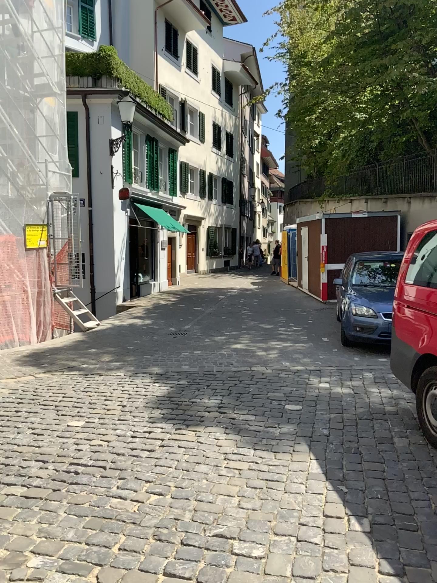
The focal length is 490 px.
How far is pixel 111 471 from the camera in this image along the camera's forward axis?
3375mm

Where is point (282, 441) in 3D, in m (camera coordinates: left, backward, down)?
(-0.51, -3.99, 1.24)

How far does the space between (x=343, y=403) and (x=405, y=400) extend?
0.63 metres

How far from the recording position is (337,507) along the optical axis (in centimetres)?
291

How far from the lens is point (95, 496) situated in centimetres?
301

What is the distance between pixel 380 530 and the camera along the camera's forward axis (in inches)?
106

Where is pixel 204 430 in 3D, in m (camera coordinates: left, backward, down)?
(0.13, -4.20, 1.21)

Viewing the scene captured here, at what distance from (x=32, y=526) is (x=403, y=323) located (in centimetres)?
337

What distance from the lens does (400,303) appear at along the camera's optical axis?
4.54 metres

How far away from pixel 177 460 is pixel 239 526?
3.15ft

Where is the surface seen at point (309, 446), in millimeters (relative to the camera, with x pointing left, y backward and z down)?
(-719, -3883, 1249)

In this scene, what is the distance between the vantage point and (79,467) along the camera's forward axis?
3.44 metres

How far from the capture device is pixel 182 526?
2.72 metres

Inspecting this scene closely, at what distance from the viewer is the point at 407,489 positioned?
3.15 metres

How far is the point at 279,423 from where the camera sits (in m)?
4.38
